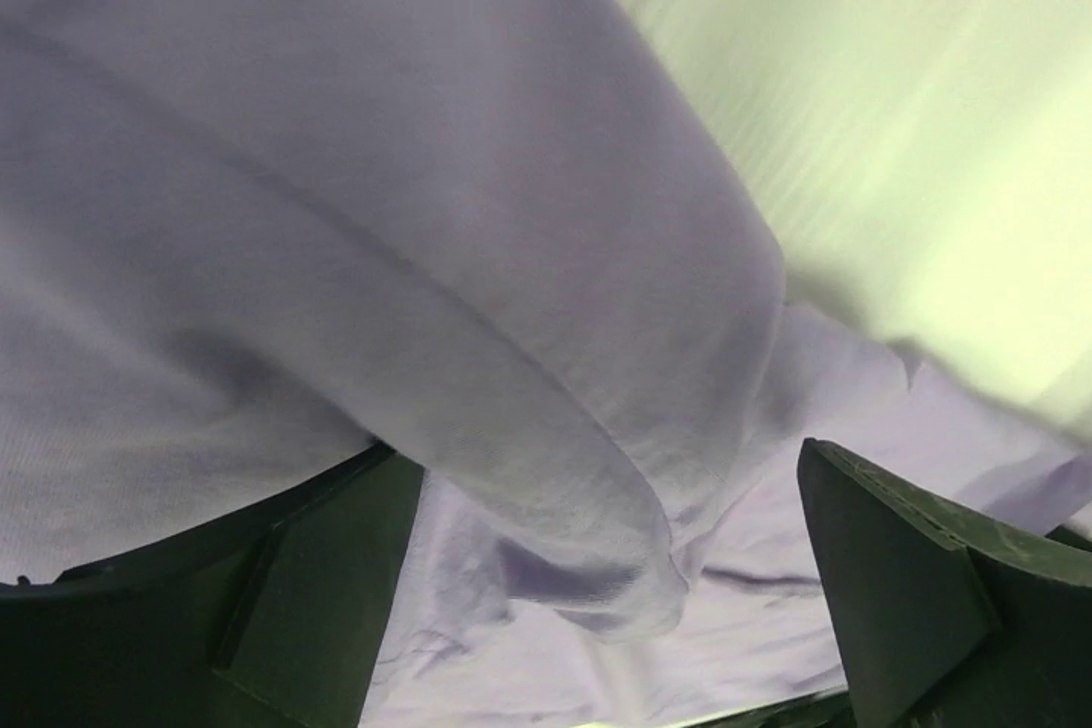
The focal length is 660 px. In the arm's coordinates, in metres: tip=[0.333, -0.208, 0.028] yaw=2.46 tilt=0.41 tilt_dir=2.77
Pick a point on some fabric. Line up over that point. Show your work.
Fabric: at (366, 219)
Going straight down, the gripper lands at: (588, 413)
Gap right in the image ≈ -0.037 m
Gap up in the image ≈ 0.058 m
Image right, in the arm's axes = (cos(yaw), sin(yaw)) = (cos(2.46), sin(2.46)) = (-0.777, 0.630)
Image up, in the arm's axes = (-sin(yaw), cos(yaw)) = (-0.630, -0.777)
Move = gap right · image right + gap up · image up = -0.037 · (-0.777, 0.630) + 0.058 · (-0.630, -0.777) = (-0.008, -0.068) m
Target = tip + move = (0.333, -0.208) + (-0.008, -0.068) = (0.325, -0.276) m
Distance to move = √((-0.008)² + (-0.068)²) = 0.068 m
Lined up to begin with (within 0.02 m)? 0.068 ≥ 0.02, so no
